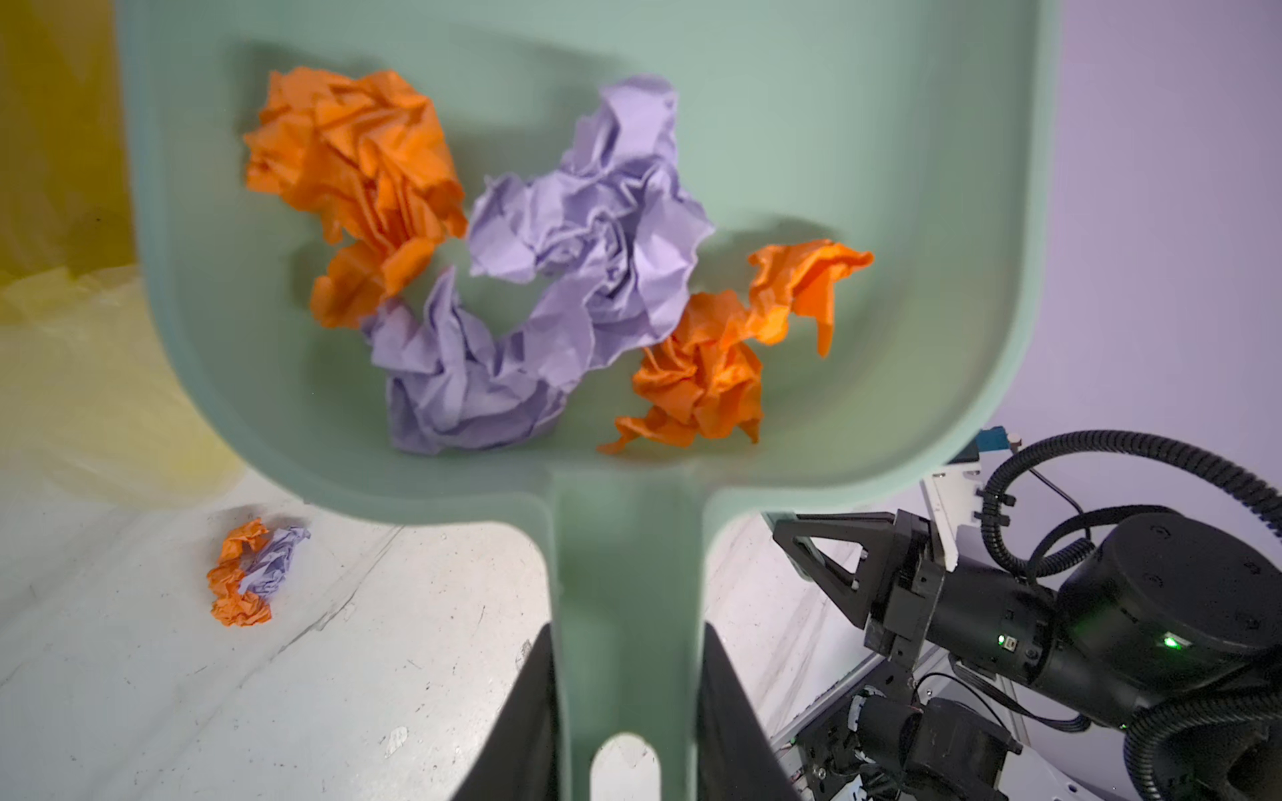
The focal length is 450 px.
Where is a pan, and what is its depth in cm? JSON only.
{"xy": [866, 174], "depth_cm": 9.5}
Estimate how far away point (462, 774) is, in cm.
34.2
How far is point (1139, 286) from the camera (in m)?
0.500
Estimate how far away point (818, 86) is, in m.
0.093
